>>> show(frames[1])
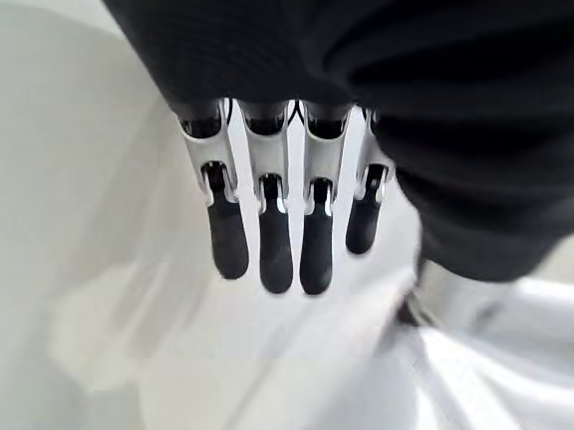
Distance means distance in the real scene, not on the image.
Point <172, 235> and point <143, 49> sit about 7.1in from each other.
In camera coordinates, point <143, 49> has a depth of 2.9in.
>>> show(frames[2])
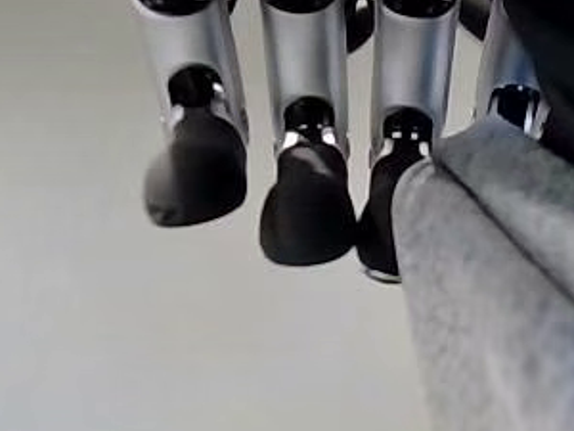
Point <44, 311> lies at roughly 24.1in from the camera.
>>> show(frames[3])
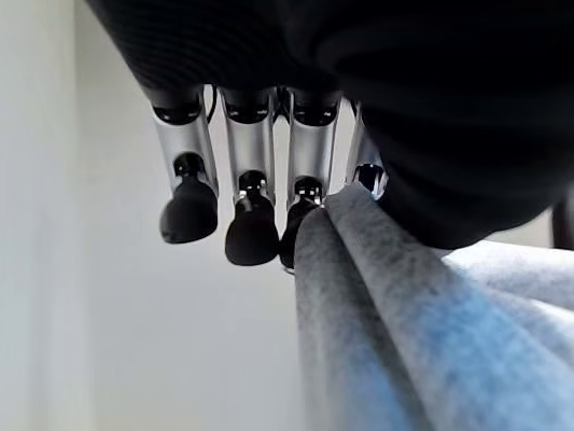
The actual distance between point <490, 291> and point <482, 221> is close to 0.6in.
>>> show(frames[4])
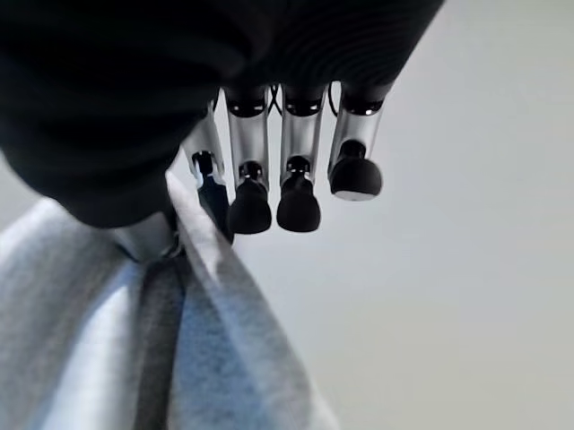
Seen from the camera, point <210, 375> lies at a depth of 3.2in.
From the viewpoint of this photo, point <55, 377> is 3.3in away.
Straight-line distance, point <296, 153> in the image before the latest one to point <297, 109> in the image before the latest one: 0.8in.
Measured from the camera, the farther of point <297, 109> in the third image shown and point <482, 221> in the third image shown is point <297, 109> in the third image shown.
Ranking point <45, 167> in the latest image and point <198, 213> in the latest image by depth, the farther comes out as point <198, 213> in the latest image.
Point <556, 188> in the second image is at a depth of 3.5in.
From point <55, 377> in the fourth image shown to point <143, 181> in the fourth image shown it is 2.6in.
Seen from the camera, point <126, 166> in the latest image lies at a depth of 2.6in.
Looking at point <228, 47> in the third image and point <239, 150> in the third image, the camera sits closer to point <228, 47> in the third image.
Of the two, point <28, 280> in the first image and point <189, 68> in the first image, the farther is point <28, 280> in the first image.
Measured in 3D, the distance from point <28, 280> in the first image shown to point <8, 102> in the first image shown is 4.6in.
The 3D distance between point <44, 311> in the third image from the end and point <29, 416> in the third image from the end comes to 3.8in.
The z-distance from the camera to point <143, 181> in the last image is 2.9in.
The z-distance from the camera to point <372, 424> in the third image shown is 2.4in.
